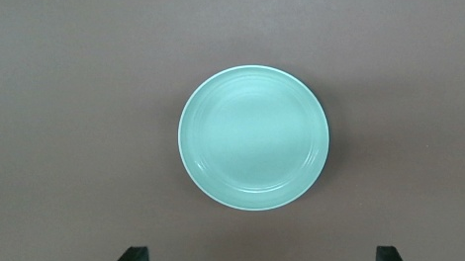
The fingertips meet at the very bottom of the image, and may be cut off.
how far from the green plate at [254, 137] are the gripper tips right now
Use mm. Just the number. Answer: 361
